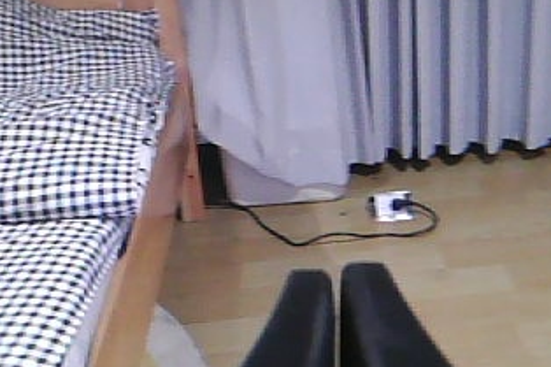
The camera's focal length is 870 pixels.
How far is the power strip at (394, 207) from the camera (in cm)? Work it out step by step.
Real size ≈ 11.9 cm
Edge pixels: (367, 207), (411, 207)
Size in pixels = 411 − 367 = 44 px
Distance from the camera = focal length × real size / size in pixels = 870 × 11.9 / 44 = 235.3 cm
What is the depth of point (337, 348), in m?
0.10
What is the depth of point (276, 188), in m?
2.42
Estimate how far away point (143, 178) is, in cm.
144.5
